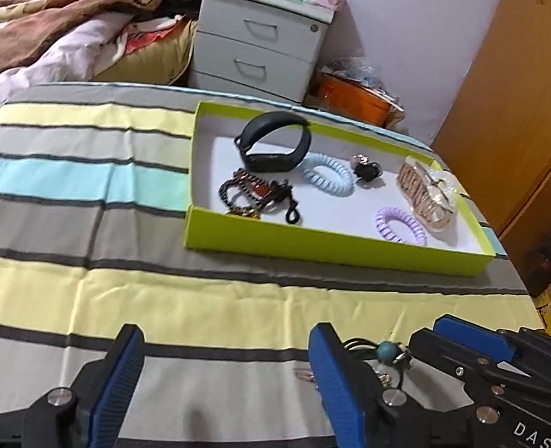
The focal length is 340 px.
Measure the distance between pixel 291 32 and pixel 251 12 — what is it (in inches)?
5.24

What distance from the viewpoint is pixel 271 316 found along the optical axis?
19.5 cm

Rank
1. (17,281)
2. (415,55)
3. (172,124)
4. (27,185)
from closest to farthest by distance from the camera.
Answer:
(17,281) < (27,185) < (172,124) < (415,55)

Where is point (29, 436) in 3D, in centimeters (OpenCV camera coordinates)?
(-5.2, 4.7, 4.9)

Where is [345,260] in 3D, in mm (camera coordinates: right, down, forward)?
(51, 26, 239)

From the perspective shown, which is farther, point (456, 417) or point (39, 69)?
point (39, 69)

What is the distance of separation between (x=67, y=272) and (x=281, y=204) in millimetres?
164

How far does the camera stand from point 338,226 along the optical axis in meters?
0.269

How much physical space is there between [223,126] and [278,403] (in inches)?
9.67

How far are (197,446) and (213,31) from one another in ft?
3.505

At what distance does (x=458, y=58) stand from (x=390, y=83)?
0.352 m

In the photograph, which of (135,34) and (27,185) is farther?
(135,34)

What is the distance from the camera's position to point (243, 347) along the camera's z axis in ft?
0.574

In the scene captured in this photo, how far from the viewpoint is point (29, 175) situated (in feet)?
0.683

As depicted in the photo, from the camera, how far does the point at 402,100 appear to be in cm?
137.8

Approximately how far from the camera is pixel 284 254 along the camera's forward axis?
225mm

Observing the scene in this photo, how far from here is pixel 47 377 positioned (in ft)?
0.407

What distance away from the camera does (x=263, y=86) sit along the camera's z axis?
102.0cm

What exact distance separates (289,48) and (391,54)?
602 millimetres

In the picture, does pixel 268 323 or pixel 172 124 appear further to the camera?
pixel 172 124

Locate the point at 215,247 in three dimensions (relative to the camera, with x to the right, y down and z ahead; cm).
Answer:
(-3.8, 1.5, 21.2)

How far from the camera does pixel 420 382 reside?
0.193 metres

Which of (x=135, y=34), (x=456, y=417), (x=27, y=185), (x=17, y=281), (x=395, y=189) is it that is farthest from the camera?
(x=135, y=34)
